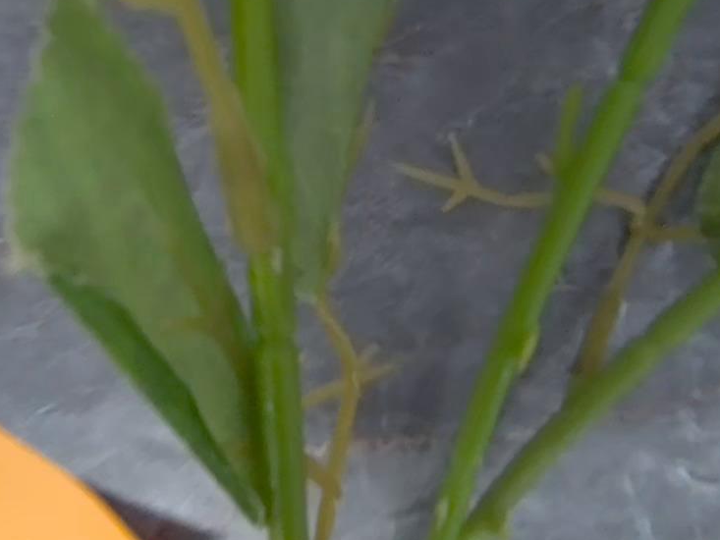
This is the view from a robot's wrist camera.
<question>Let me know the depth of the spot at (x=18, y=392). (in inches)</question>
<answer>4.5 in</answer>
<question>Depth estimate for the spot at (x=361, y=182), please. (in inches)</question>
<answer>4.2 in</answer>
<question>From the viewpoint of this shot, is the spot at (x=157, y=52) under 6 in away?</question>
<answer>yes</answer>
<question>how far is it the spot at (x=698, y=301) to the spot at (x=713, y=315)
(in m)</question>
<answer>0.003 m</answer>
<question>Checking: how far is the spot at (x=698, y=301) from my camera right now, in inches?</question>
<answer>4.4 in</answer>
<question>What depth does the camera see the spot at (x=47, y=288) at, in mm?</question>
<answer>111 mm</answer>
